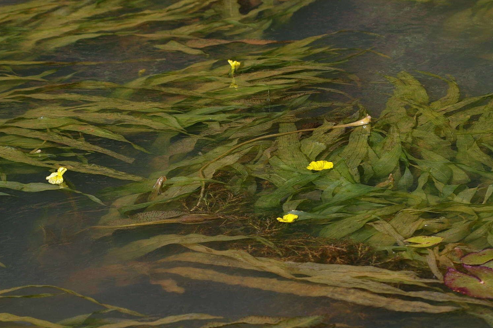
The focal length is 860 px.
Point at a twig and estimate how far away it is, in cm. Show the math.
Position in the image: (268, 136)
Edge pixels: (200, 175), (369, 115)
Span in pixels = sqrt((369 - 200)**2 + (175 - 115)**2) = 179 px
Real span ~ 25.1 cm
Depth = focal length * real span / span in pixels = 860 * 25.1 / 179 = 120.6 cm
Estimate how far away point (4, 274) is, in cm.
101.5
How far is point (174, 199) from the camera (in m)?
1.113
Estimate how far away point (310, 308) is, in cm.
94.2
